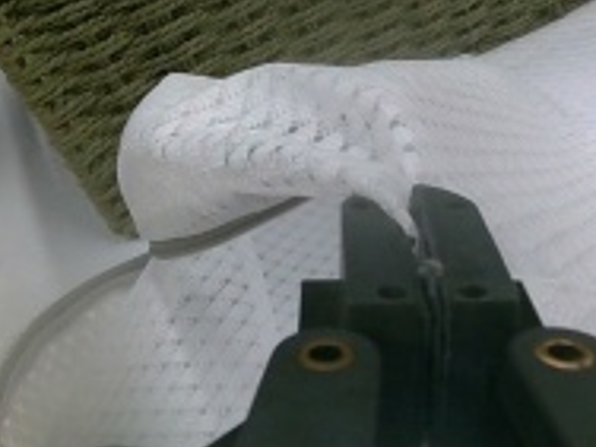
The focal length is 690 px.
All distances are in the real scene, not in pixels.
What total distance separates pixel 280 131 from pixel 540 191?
0.124m

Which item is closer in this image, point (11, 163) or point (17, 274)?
point (17, 274)

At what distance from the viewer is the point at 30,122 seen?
40.9 centimetres

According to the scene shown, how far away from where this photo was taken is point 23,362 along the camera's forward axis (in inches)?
10.96

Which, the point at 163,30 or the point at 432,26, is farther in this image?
the point at 432,26

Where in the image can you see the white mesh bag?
[283,131]

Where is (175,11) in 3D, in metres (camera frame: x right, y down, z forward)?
(-0.047, -0.082, 0.266)

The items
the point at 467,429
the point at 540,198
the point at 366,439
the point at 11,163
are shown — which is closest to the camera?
the point at 366,439

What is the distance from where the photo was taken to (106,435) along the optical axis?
9.50 inches

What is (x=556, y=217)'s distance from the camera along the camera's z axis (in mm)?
244

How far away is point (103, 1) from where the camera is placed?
0.831ft

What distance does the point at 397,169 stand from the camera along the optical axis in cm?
16.1

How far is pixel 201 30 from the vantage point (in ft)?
0.901

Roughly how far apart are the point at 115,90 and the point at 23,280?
0.102m

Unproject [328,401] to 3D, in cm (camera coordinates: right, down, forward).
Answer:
(0.3, 1.7, 6.5)

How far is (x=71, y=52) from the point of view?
26.0 centimetres

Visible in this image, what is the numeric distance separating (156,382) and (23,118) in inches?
9.06

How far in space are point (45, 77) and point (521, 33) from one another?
22.0 centimetres
